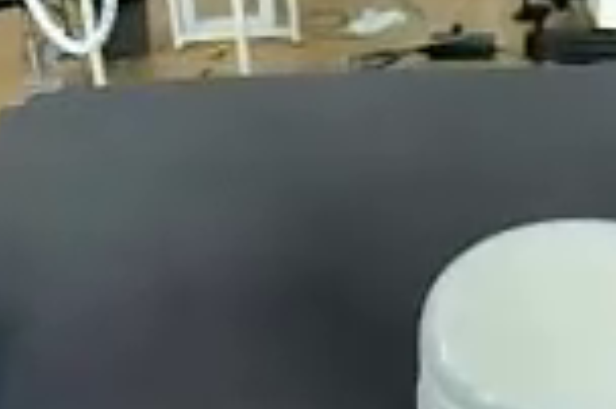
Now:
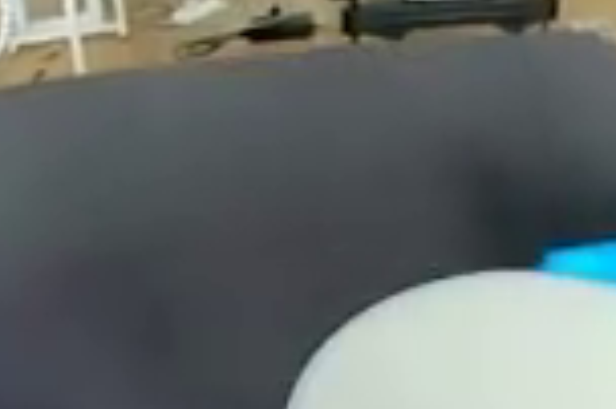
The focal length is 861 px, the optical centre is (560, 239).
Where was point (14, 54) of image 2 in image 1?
[179, 50]
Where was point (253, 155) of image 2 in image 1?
[402, 195]
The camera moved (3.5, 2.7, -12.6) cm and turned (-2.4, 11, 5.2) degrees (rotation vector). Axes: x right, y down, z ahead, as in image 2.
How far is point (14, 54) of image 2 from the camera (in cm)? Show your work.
Match in image 1: (179, 50)
Lens distortion: too large to triangulate
Estimated depth ≈ 251.3 cm
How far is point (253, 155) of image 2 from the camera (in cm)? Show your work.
Match in image 1: (402, 195)
Lens distortion: too large to triangulate
Estimated depth ≈ 59.6 cm
